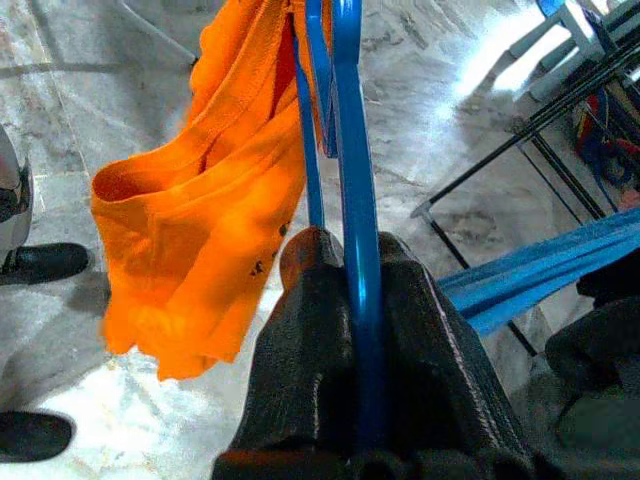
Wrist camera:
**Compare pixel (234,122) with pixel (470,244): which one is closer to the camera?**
Pixel (234,122).

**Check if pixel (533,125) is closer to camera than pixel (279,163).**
No.

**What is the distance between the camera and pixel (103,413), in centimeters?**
About 64.0 cm.

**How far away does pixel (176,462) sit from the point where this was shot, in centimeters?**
About 65.7 cm.

